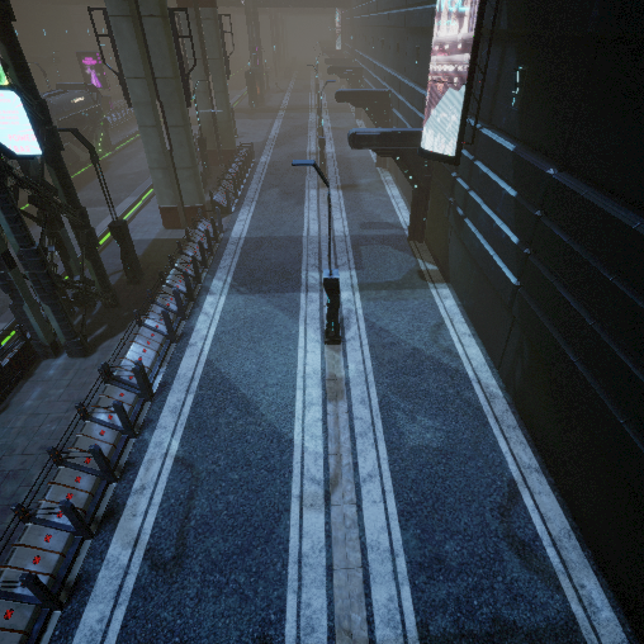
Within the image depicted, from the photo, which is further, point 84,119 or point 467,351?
point 84,119

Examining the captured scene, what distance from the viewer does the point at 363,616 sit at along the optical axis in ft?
23.5

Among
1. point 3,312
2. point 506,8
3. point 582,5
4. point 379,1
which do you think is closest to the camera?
point 582,5

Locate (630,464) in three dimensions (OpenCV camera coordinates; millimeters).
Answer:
(5008, 2308, 6365)

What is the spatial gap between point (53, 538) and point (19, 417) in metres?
4.40

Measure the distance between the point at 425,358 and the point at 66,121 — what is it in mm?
29073

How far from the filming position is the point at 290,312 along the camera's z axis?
14559mm

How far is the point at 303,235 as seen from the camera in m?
19.7

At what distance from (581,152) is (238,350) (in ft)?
33.7

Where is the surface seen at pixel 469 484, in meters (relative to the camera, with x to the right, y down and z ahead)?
(3.33, 3.65, 9.03)

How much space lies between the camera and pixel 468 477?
30.1ft

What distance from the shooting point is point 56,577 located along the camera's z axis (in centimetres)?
780

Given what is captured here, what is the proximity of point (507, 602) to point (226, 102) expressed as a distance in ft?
95.5

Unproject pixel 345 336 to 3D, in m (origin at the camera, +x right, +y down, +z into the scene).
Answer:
(0.80, 0.47, 13.43)

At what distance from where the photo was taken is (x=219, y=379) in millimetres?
11961

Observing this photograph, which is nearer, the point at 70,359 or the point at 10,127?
the point at 10,127

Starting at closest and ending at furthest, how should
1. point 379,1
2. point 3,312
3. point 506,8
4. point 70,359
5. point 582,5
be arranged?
point 582,5 → point 506,8 → point 70,359 → point 3,312 → point 379,1

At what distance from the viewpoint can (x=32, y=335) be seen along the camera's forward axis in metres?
12.4

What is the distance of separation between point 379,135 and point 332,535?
1426cm

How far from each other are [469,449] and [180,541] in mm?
6665

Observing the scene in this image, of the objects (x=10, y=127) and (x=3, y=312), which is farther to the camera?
(x=3, y=312)

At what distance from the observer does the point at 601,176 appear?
7.00m

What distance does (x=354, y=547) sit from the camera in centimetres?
809
